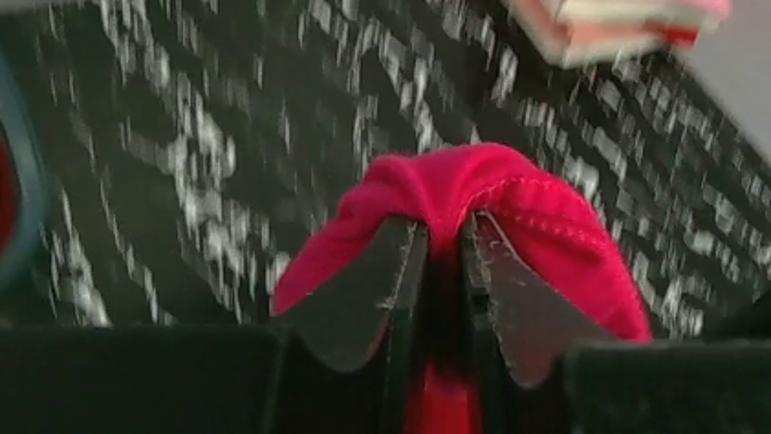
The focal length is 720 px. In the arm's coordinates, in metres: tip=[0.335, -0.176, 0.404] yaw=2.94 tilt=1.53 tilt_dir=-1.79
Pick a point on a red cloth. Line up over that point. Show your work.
Red cloth: pixel (552, 227)
Going straight down, the gripper lands at: (445, 218)
Error right in the picture ≈ 0.012 m
Error up in the picture ≈ -0.012 m
Picture right, in the arm's axes = (cos(yaw), sin(yaw)) = (cos(2.94), sin(2.94)) = (-0.980, 0.200)
Picture up, in the arm's axes = (-sin(yaw), cos(yaw)) = (-0.200, -0.980)
Move = error right × picture right + error up × picture up = 0.012 × (-0.980, 0.200) + (-0.012) × (-0.200, -0.980) = (-0.009, 0.014) m
New position = tip + move = (0.335, -0.176) + (-0.009, 0.014) = (0.326, -0.162) m
Length of the move = √((-0.009)² + 0.014²) = 0.017 m
Lined up before the move (within 0.02 m)? 0.017 < 0.02, so yes
